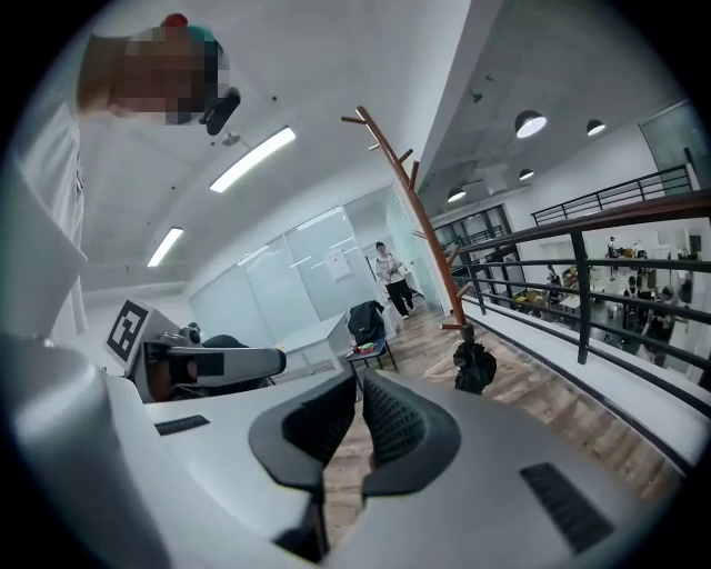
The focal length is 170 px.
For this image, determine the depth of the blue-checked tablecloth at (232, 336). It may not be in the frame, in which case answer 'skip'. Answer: skip
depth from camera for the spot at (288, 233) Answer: Measured from the camera, the spot at (288, 233) is 271cm away.
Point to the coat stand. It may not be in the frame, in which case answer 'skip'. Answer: (417, 201)
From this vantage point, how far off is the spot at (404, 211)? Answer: From the lens, the spot at (404, 211) is about 249cm away.
